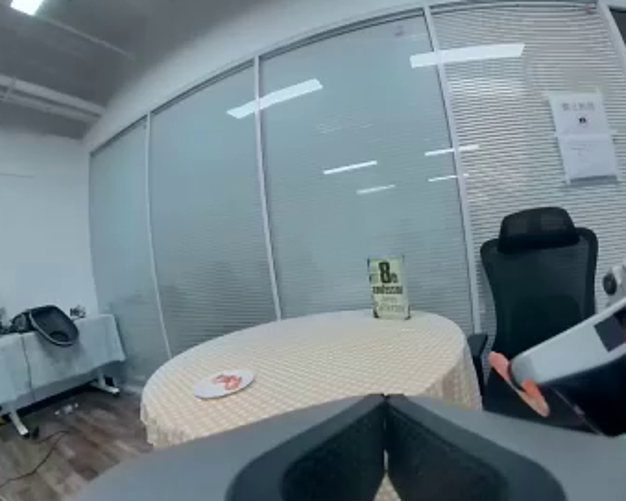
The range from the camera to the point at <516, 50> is 1.06 m.
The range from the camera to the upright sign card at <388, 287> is 1.04 m.
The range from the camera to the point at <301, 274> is 1.59 m.
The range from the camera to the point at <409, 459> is 0.08 m.
